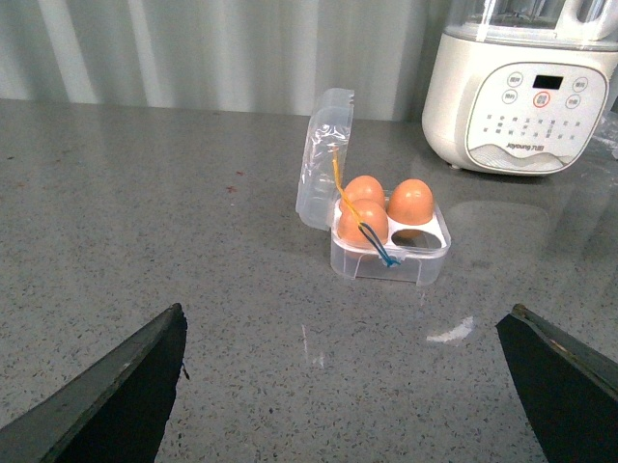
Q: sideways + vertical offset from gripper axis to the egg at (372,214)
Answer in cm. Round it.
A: The gripper should go 4 centimeters to the right and 7 centimeters down.
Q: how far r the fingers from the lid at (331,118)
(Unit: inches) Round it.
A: My estimate: 10 inches.
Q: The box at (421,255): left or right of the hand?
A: That's right.
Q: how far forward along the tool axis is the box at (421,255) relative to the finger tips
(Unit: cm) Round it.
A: Roughly 19 centimeters.
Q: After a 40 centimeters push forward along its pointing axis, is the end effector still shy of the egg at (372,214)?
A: no
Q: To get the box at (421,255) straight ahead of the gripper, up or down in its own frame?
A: In the gripper's frame, the vertical direction toward the box at (421,255) is down.
